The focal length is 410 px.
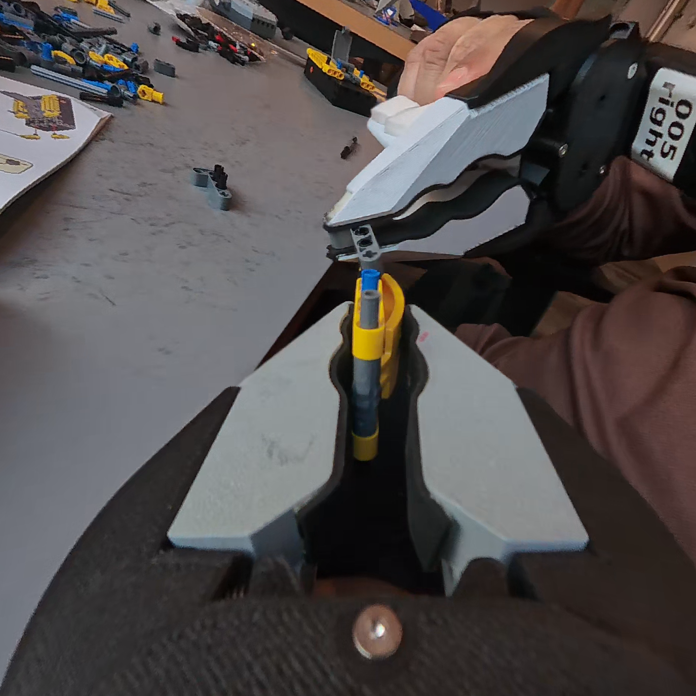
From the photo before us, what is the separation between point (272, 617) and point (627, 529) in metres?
0.055

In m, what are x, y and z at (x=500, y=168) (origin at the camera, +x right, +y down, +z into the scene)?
(0.073, -0.085, 0.186)

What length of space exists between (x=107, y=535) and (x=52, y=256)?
0.467 feet

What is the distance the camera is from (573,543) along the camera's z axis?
0.199 ft

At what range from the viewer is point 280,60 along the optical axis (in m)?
0.573

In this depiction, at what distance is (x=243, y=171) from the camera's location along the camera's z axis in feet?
0.933

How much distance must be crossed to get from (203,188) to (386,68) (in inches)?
28.85

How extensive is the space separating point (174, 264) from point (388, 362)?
12.4 cm

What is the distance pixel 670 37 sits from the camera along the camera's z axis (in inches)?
178.16

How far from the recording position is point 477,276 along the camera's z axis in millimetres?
912

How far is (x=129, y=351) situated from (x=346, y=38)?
54.6 cm

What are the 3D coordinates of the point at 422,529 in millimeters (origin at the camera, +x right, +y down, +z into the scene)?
(14, 33, 73)

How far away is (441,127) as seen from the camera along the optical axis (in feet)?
0.463

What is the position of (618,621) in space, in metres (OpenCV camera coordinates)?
(0.036, 0.036, 0.051)

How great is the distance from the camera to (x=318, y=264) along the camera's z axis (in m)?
0.234

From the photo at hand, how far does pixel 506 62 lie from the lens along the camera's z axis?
0.456 feet

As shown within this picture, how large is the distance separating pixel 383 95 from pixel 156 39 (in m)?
0.320

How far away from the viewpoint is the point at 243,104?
381 mm
